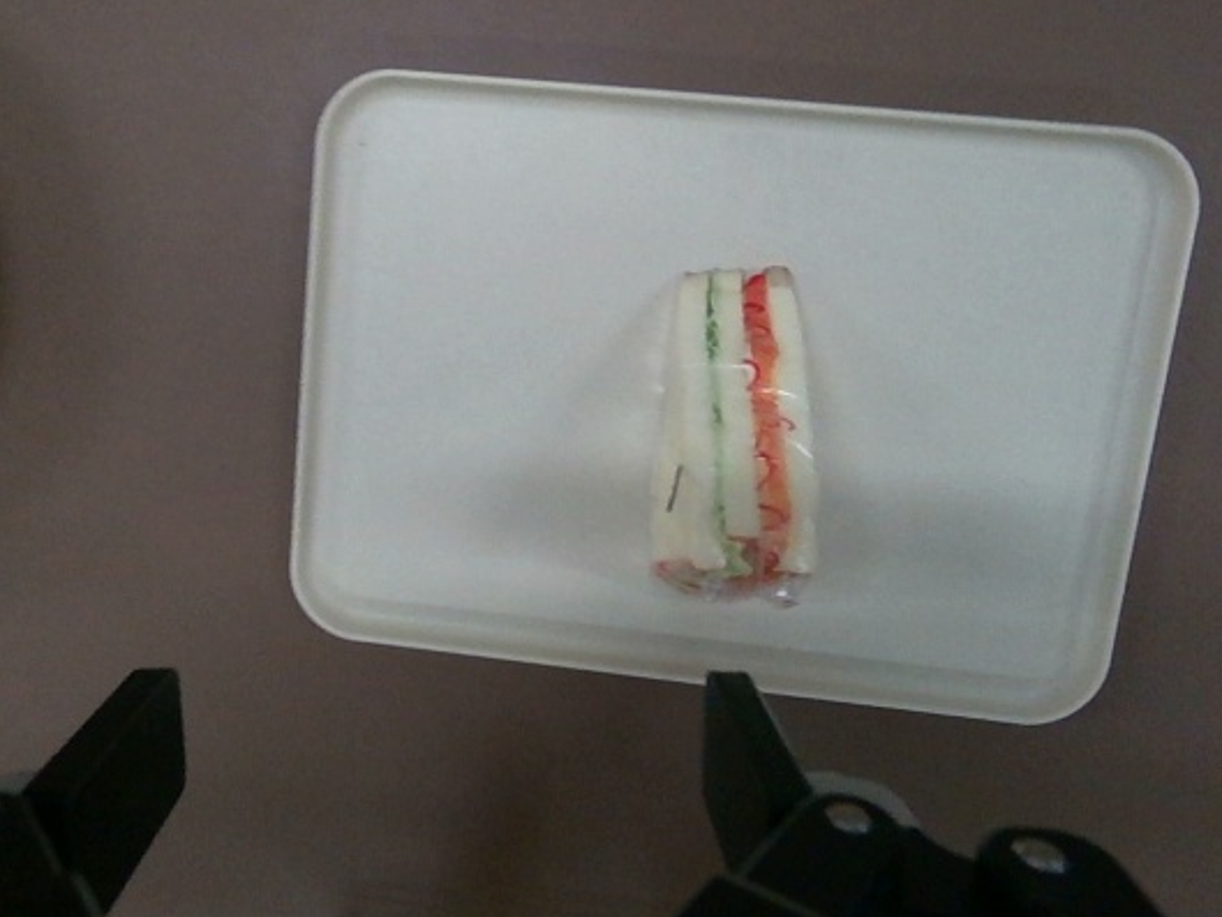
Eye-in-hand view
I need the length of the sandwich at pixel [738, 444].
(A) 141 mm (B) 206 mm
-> A
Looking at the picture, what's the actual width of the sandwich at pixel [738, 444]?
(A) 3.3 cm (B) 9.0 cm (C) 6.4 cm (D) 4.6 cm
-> C
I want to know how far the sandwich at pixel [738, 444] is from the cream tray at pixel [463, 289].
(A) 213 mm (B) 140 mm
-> B
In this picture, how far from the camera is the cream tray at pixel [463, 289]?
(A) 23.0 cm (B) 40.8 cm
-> B
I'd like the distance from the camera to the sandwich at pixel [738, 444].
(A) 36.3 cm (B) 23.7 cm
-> A
